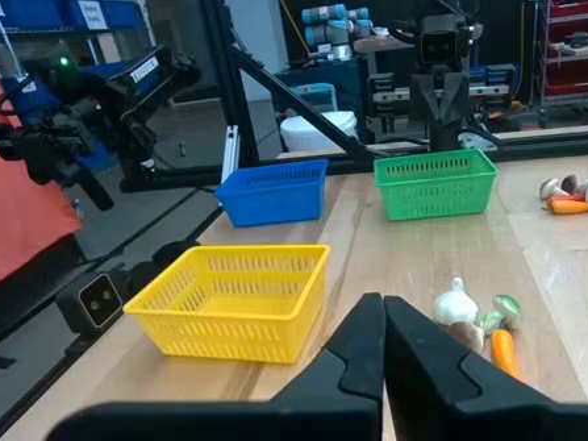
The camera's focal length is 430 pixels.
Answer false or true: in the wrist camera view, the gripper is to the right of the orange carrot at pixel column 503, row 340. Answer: false
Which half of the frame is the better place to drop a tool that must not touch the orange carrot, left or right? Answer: left
